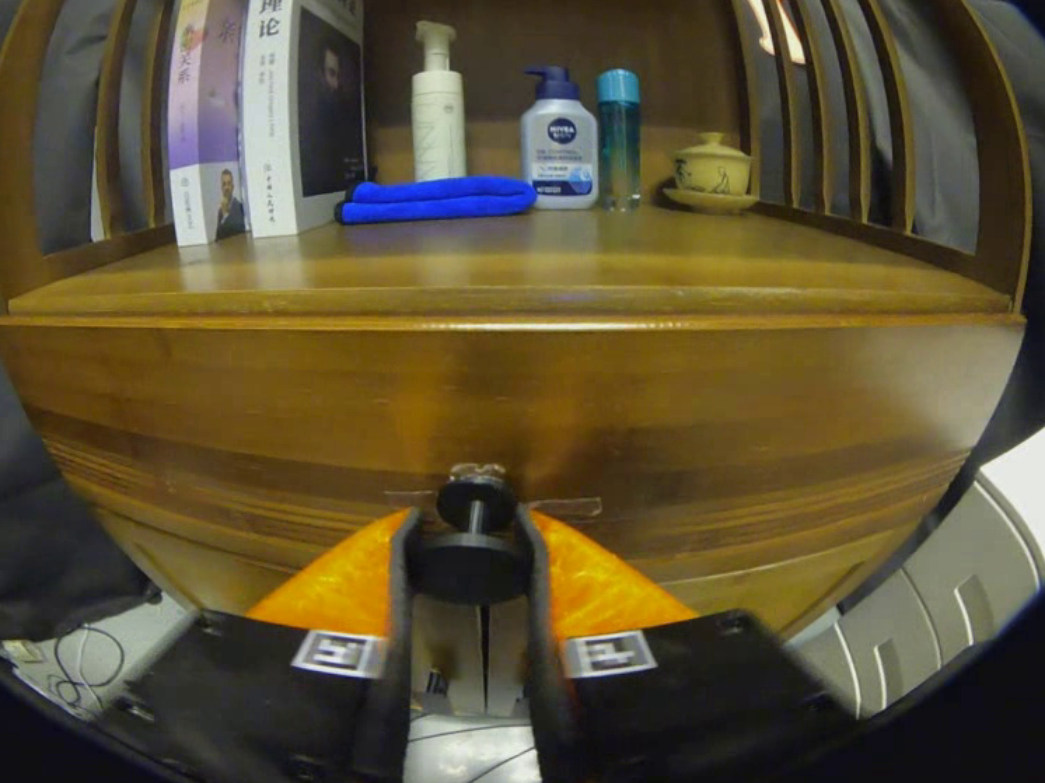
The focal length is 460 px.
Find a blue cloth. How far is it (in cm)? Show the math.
Position in the image: (436, 201)
Edge pixels: (344, 205), (536, 193)
Span in the image = √((536 − 344)² + (205 − 193)²) = 192 px
True span ≈ 13.1 cm
Depth = focal length × true span / span in the image = 460 × 13.1 / 192 = 31.4 cm
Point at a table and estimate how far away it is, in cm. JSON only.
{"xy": [496, 268], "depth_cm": 15.1}
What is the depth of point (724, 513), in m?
0.143
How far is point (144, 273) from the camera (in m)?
0.186
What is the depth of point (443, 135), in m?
0.330
